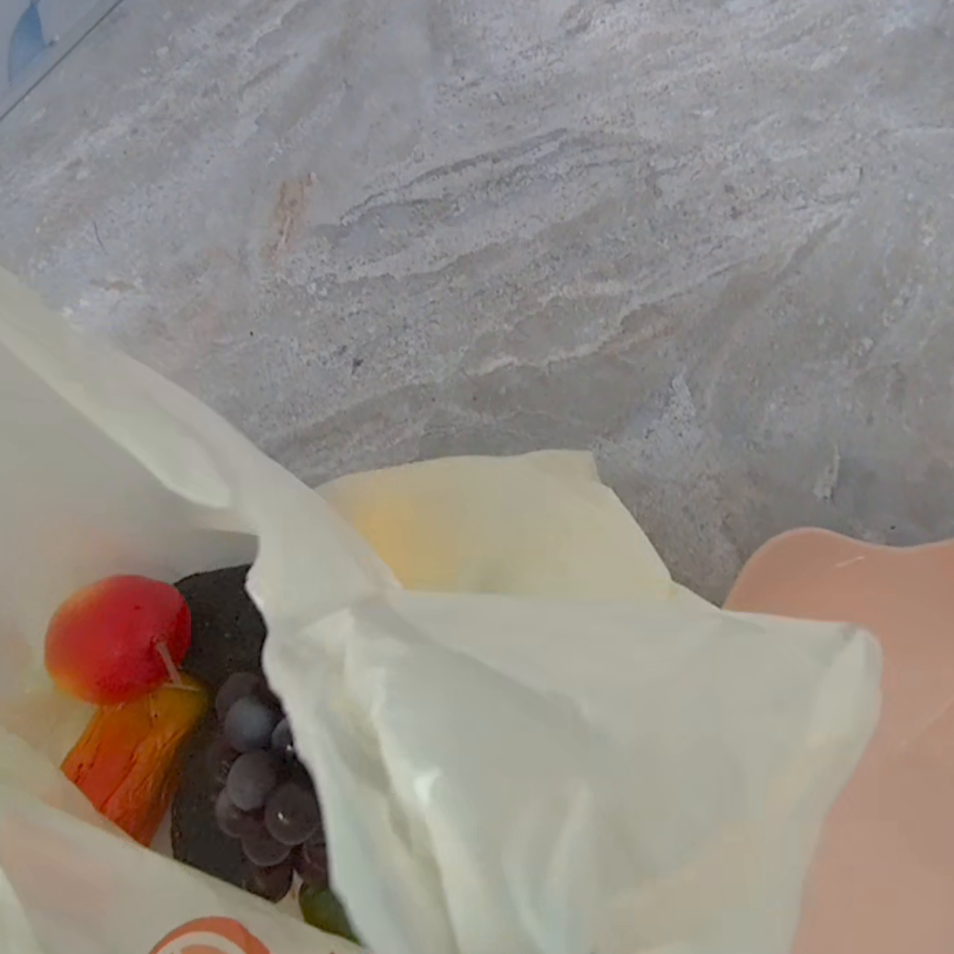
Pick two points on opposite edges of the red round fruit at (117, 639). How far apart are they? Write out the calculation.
Actual size ≈ 4.8 cm
Opposite edges: (91, 586), (144, 693)
Size in pixels = √((144 − 91)² + (693 − 586)²) = 119 px
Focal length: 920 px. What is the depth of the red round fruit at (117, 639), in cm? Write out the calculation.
Depth = focal length × actual size / size in pixels = 920 × 4.8 / 119 = 37.1 cm
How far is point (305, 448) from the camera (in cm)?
47.4
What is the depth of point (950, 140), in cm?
46.8
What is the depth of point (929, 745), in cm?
37.0
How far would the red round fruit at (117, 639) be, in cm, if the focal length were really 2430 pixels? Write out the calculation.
Depth = focal length × actual size / size in pixels = 2430 × 4.8 / 119 = 98.0 cm
